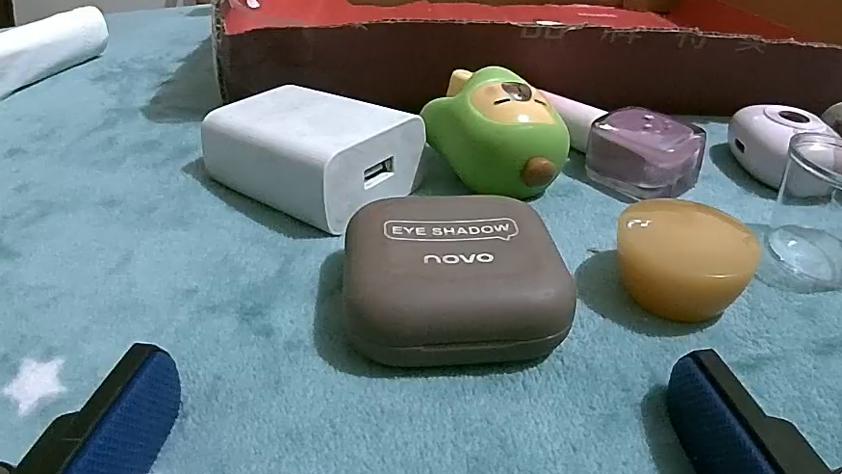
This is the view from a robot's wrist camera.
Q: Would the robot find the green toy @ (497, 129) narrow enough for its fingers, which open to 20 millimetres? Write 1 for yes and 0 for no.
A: 0
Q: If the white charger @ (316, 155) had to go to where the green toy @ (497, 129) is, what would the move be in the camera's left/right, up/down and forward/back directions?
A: Right by 49 millimetres; up by 8 millimetres; forward by 16 millimetres
